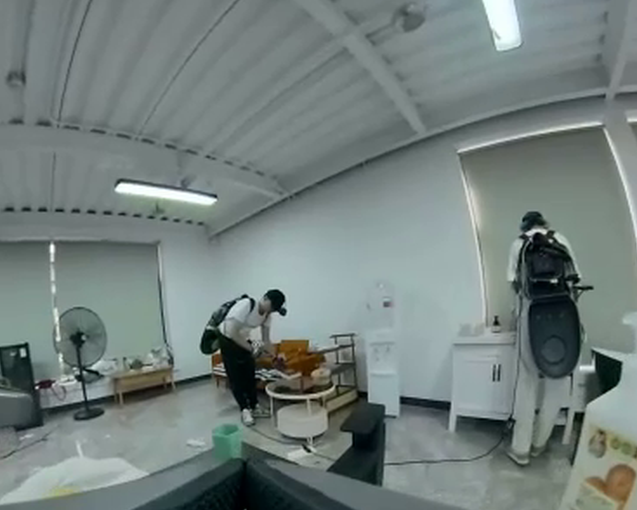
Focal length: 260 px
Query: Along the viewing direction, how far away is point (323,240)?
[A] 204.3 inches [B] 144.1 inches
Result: B
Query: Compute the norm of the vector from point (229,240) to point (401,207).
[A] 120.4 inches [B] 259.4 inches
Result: A
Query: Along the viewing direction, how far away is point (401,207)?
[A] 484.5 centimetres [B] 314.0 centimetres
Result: B
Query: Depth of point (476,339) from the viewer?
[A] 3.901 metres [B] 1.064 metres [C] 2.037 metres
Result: C
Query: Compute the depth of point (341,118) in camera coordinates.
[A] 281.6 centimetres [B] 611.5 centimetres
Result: A
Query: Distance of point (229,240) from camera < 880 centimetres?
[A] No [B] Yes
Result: B
